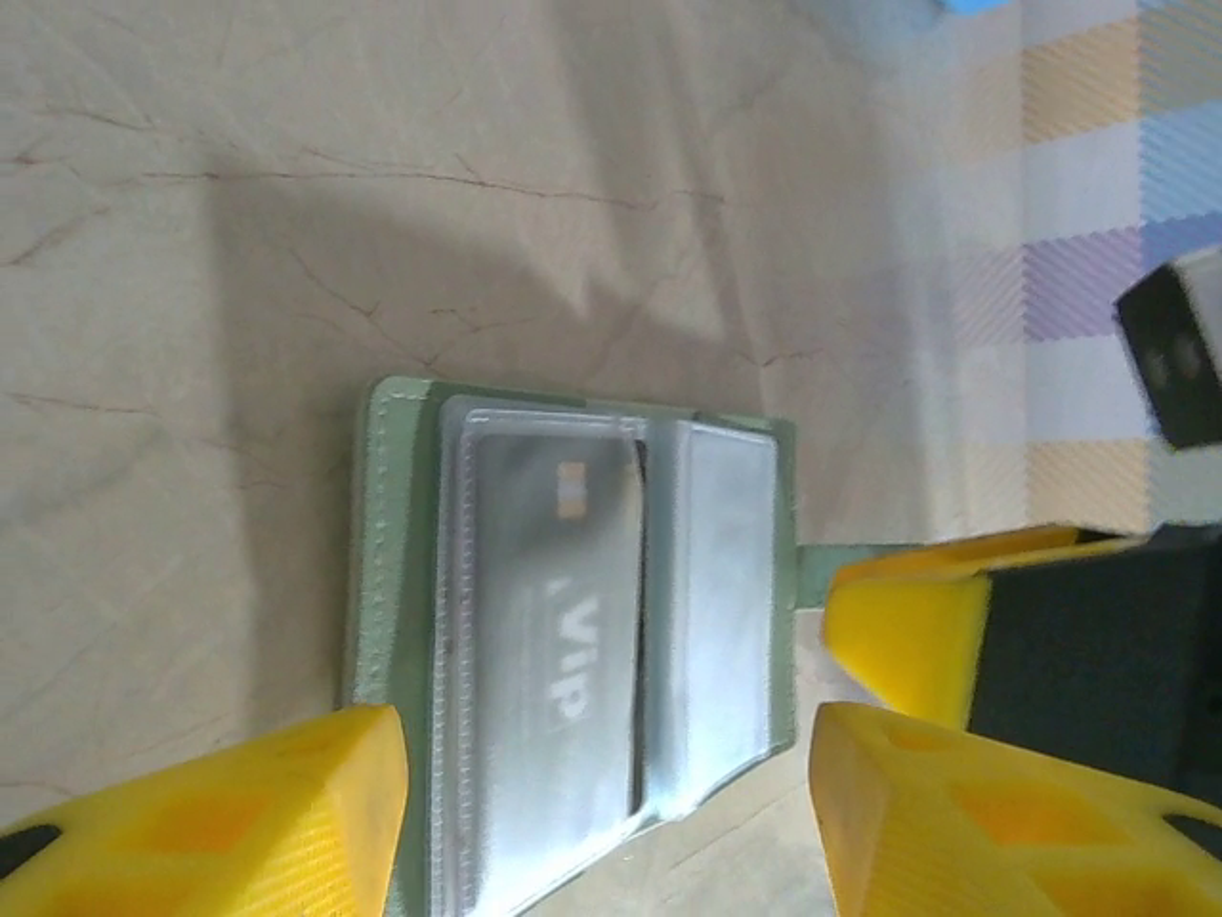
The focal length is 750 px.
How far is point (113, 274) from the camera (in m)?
0.098
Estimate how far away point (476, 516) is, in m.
0.131
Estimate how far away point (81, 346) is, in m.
0.095
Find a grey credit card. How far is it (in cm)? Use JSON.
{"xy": [548, 501], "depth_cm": 14.6}
